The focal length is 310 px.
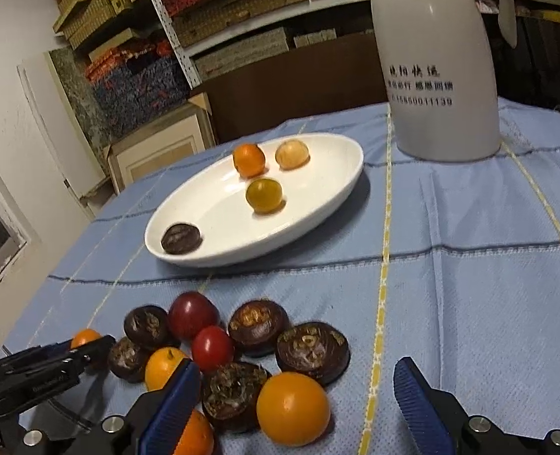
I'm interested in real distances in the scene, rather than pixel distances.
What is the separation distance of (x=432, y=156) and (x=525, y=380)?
0.268m

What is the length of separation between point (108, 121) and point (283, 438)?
5.757 ft

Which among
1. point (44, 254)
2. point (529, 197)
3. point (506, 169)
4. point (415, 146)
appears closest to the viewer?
point (529, 197)

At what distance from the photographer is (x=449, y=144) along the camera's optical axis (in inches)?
11.68

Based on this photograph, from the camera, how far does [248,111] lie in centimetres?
115.9

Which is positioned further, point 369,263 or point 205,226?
point 205,226

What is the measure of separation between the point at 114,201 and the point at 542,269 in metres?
0.768

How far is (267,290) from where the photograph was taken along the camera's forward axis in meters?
0.239

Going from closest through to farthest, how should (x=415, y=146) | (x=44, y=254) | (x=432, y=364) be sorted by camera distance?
(x=432, y=364)
(x=415, y=146)
(x=44, y=254)

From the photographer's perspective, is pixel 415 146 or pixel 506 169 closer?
pixel 506 169

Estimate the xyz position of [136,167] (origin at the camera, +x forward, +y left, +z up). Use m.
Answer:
(1.366, 0.691, 0.310)

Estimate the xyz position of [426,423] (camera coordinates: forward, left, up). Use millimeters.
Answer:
(73, -45, -59)

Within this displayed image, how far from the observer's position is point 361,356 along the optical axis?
16.3 centimetres

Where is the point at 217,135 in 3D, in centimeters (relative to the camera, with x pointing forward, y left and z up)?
(123.6, 25.8, 38.8)

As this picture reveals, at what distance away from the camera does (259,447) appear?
0.444ft

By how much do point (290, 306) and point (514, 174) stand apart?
26.8 cm

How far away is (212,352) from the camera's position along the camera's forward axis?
0.176 m

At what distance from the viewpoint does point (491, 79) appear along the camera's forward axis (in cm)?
25.5

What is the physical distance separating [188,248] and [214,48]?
3.712ft

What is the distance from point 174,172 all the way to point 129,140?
0.909 metres

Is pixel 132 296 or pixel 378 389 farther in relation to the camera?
pixel 132 296

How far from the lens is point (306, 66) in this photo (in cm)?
102.0

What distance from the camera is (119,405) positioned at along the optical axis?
7.44 inches
